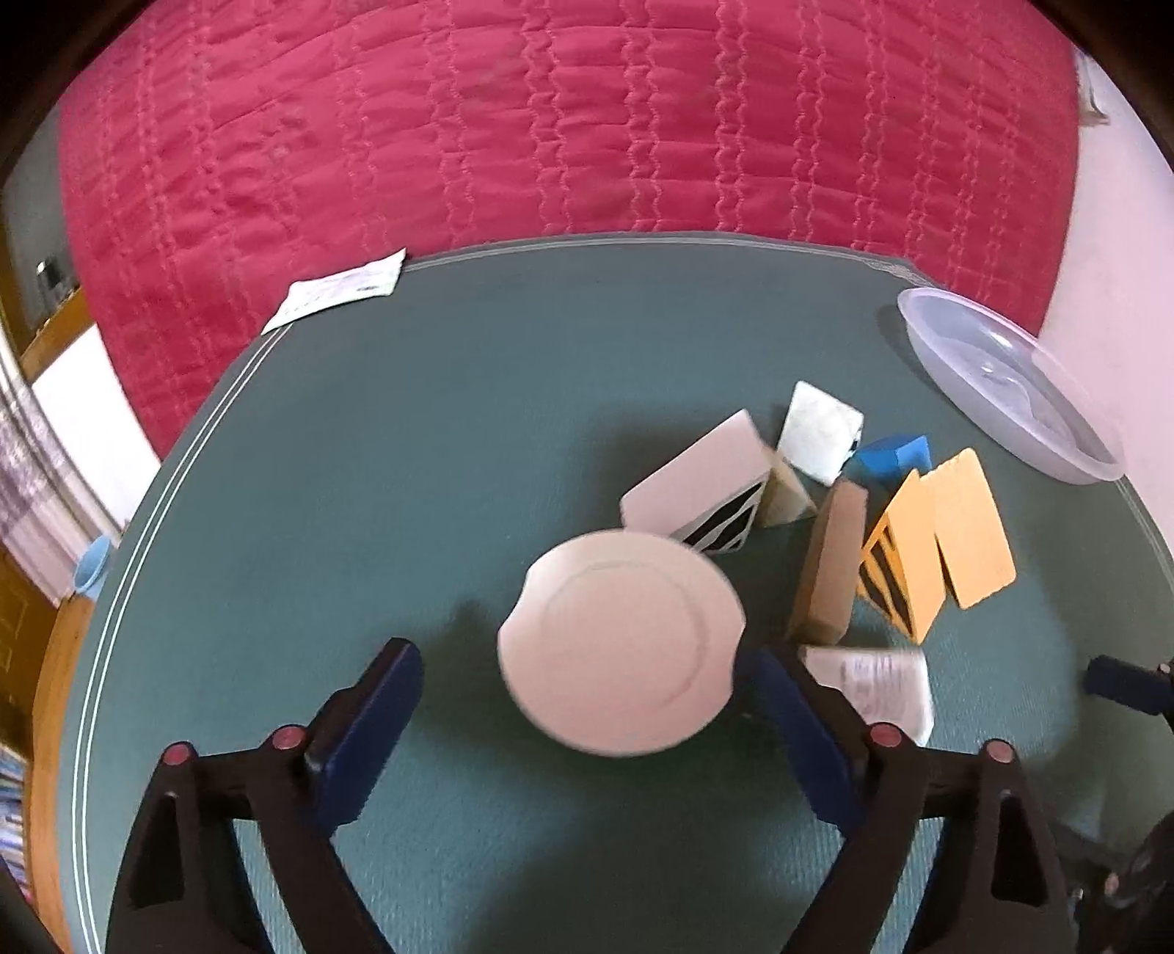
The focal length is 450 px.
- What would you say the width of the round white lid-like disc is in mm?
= 63
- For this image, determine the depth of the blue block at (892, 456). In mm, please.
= 166
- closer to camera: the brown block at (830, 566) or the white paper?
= brown block
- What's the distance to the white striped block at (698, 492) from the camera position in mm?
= 146
